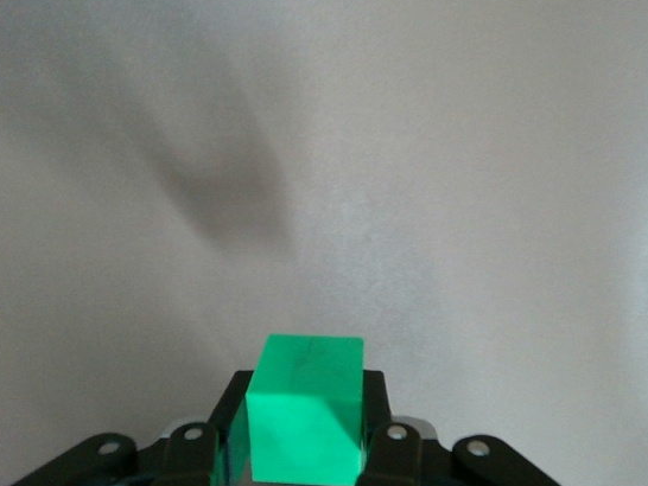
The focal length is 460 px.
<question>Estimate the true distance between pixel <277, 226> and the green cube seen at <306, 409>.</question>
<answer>~126 millimetres</answer>
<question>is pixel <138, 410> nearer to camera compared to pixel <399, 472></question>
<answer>No</answer>
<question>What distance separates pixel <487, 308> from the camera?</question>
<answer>~269 millimetres</answer>
